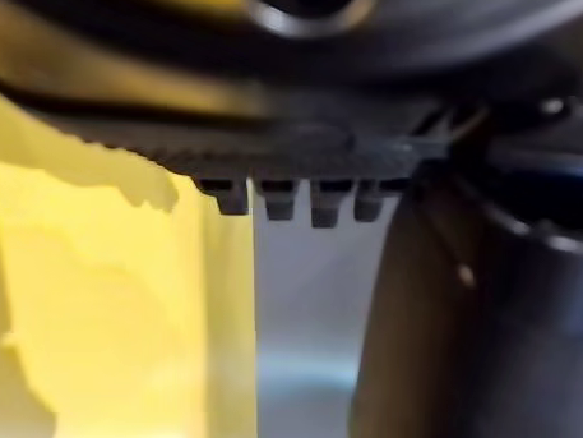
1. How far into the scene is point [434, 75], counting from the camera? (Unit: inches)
It's roughly 2 inches from the lens.
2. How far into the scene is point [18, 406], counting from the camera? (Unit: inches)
It's roughly 6 inches from the lens.
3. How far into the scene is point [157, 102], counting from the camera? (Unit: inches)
It's roughly 2 inches from the lens.
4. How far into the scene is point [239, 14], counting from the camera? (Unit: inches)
It's roughly 2 inches from the lens.
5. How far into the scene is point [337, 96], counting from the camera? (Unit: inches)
It's roughly 2 inches from the lens.
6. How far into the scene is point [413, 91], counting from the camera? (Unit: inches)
It's roughly 2 inches from the lens.
